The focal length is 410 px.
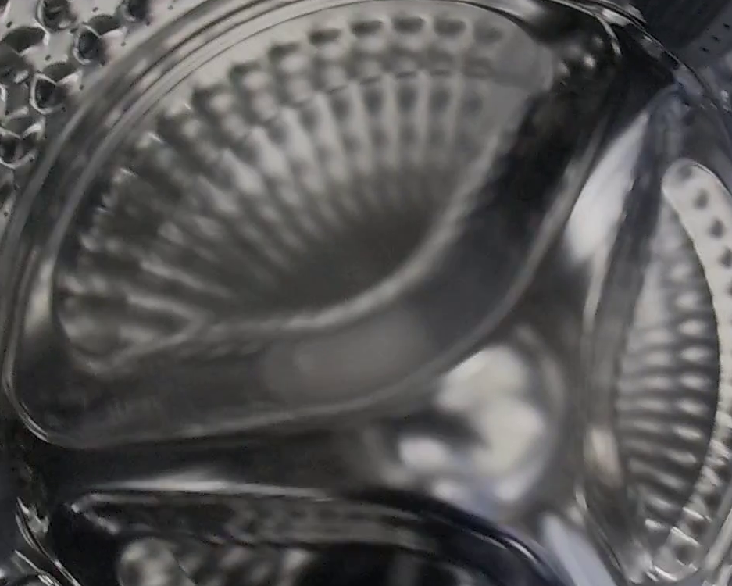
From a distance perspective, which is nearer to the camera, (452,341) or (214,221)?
(452,341)

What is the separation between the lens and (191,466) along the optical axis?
0.185 metres

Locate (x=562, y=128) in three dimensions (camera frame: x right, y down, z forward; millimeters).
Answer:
(95, -91, 197)

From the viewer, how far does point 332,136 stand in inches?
8.37

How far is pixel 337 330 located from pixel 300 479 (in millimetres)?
72

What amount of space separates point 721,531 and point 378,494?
0.844 feet

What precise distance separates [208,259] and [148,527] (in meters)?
0.137

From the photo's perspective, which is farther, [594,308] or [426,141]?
[426,141]

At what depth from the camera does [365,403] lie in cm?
17.5

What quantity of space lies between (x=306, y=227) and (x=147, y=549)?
7.22 inches

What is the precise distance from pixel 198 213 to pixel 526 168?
157mm

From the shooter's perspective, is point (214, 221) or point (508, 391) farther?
point (214, 221)

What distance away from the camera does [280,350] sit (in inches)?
7.12

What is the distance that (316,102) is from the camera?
21.7cm

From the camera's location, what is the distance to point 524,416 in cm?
17.2

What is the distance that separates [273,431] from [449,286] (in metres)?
0.100

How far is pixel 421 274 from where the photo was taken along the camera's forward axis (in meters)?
0.175

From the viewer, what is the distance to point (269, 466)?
0.595ft

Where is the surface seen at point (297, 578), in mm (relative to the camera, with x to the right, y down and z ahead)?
(-45, 141, 181)

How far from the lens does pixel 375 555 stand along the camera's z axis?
0.589ft

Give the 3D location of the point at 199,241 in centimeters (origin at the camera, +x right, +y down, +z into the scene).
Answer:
(-7.9, -2.6, 20.2)
